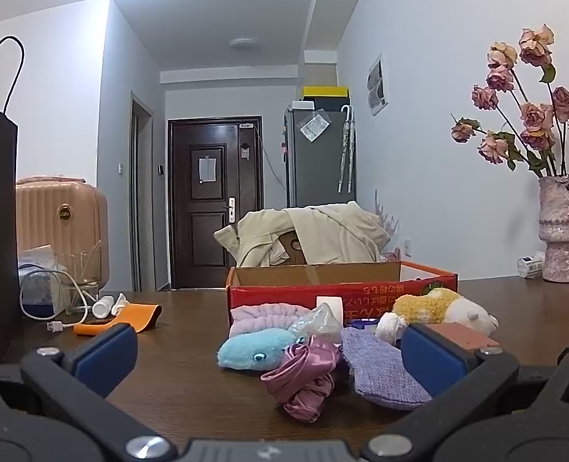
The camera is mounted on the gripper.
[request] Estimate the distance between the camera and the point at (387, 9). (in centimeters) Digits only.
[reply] 220
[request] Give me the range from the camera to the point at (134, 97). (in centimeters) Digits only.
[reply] 370
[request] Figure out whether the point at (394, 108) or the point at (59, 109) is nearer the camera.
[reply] point at (394, 108)
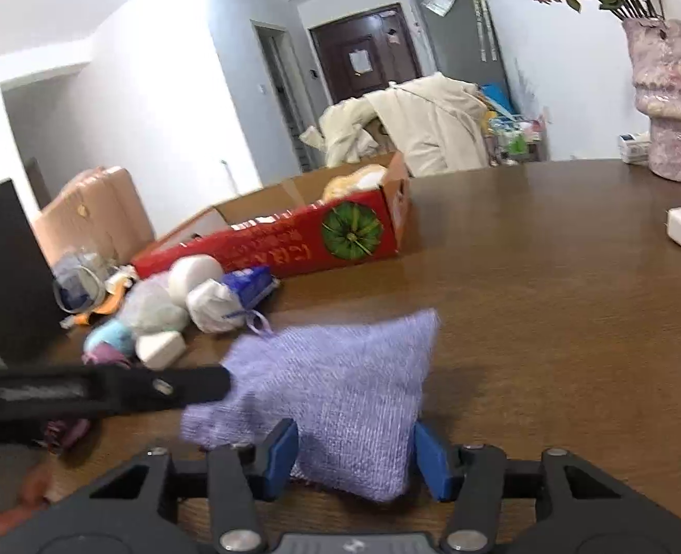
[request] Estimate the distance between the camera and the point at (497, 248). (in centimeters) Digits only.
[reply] 32
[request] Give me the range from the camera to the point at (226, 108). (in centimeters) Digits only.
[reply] 272
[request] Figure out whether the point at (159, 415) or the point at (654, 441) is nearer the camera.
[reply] point at (654, 441)
